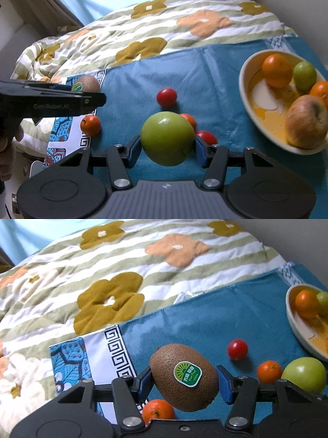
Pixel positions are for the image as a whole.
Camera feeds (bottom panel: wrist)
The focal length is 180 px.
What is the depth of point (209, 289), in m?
0.644
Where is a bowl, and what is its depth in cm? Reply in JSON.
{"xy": [290, 306], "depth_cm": 31.4}
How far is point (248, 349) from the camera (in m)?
0.274
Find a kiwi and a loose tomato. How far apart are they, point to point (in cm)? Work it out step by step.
Kiwi: pixel (183, 377), depth ≈ 12.7 cm
Loose tomato: pixel (237, 349), depth ≈ 24.8 cm
Offset in the image plane ≈ 7.5 cm
Depth offset = 24.8 - 12.7 = 12.1 cm
Straight-line distance = sqrt(offset in the image plane^2 + depth offset^2) = sqrt(7.5^2 + 12.1^2) = 14.2 cm
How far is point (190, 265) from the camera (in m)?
0.717
